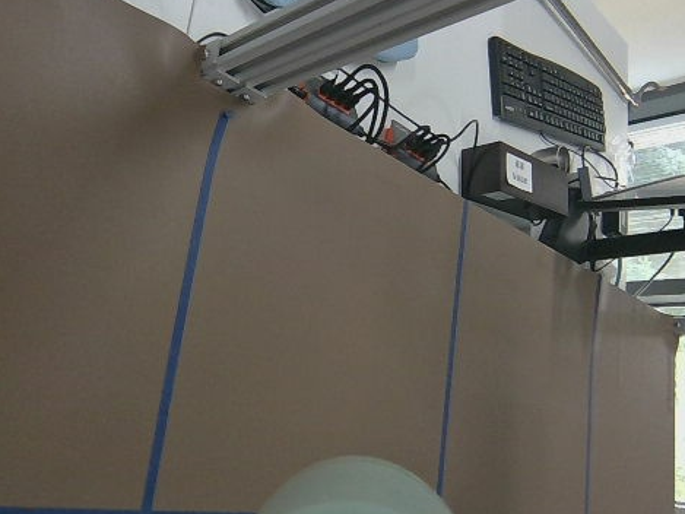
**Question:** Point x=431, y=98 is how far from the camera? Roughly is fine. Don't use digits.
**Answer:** forty-one inches

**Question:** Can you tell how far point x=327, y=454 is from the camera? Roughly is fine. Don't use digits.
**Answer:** twenty-seven inches

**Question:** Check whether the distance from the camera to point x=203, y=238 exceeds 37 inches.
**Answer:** no

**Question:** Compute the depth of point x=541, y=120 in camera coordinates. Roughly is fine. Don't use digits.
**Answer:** fifty inches

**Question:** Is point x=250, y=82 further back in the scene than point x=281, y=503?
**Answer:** yes

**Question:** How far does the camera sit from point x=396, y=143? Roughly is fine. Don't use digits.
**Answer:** thirty-six inches

